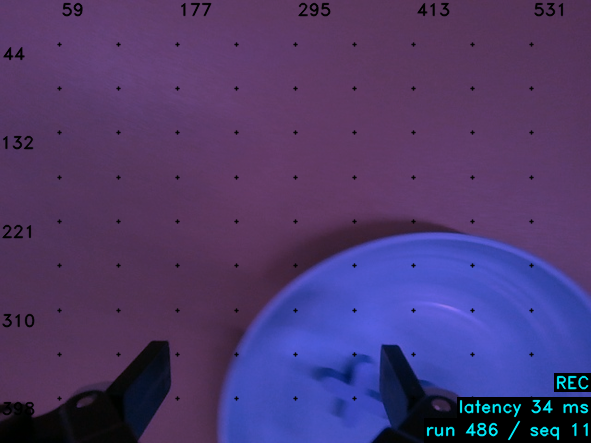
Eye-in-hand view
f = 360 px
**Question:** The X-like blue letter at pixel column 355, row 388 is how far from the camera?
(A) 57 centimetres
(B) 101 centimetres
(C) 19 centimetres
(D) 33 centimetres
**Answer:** C

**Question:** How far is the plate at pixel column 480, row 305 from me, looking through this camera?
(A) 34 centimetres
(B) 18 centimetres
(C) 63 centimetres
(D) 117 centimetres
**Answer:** B

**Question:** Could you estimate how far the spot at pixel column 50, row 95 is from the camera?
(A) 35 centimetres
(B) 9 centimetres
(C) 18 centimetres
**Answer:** C

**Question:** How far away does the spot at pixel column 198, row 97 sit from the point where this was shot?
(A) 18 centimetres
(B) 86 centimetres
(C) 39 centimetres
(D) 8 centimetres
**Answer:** A

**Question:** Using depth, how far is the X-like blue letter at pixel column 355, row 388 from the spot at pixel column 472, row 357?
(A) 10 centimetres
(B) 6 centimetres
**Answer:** B

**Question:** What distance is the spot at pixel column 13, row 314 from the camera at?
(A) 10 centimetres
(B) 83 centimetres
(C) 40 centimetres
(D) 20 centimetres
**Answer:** D

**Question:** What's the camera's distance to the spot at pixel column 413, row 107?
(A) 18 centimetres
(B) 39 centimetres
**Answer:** A

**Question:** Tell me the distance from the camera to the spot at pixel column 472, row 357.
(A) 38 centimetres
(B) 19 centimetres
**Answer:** B

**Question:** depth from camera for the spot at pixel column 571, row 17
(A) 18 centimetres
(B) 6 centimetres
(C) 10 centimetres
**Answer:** A

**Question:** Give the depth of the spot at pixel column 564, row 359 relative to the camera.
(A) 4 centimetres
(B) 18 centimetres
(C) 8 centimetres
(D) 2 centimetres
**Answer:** B

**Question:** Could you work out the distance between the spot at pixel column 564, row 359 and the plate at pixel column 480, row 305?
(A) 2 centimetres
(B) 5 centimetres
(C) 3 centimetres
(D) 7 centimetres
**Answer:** B

